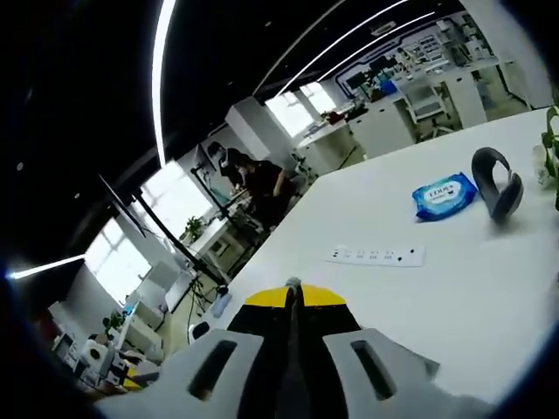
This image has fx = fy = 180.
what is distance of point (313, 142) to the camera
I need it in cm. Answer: 314.2 centimetres
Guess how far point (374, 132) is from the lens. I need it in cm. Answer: 224.2 centimetres
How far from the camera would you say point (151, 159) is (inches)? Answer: 134.7 inches
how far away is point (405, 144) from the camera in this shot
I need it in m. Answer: 2.071 metres
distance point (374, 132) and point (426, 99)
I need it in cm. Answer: 92.9 centimetres
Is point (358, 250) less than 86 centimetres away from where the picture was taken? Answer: yes
